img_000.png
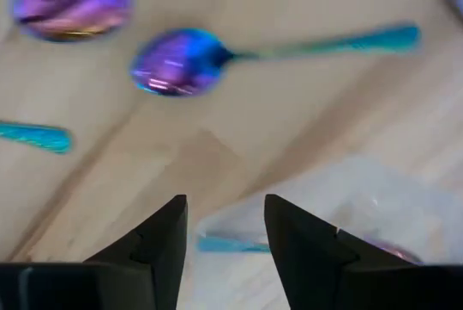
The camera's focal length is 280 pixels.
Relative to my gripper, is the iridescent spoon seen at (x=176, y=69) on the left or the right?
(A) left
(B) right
(A) left
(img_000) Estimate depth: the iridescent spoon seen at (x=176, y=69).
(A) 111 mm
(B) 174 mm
(B) 174 mm
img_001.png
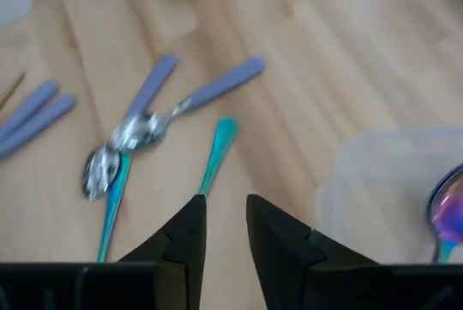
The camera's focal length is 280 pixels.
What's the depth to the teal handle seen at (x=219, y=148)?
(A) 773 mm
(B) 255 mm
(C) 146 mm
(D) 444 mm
(B) 255 mm
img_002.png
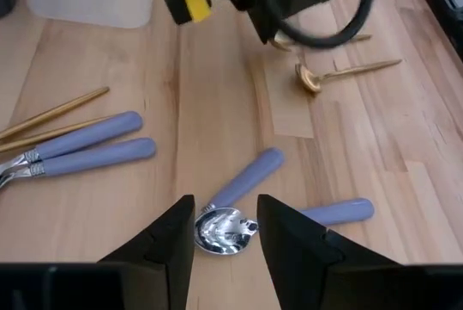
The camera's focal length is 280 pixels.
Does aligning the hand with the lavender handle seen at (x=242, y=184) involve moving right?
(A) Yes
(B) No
(A) Yes
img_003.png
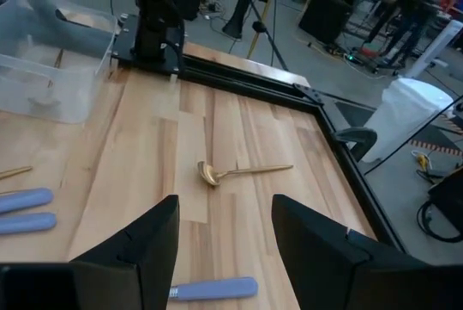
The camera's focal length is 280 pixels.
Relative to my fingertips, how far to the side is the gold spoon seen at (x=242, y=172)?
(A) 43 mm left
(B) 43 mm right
(B) 43 mm right
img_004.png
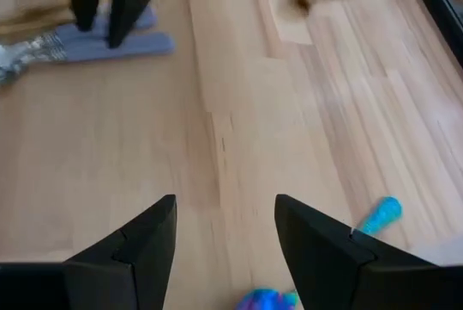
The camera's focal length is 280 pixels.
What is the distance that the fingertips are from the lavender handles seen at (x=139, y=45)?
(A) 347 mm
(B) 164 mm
(B) 164 mm
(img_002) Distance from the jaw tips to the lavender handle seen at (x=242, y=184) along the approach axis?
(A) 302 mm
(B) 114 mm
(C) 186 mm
(B) 114 mm
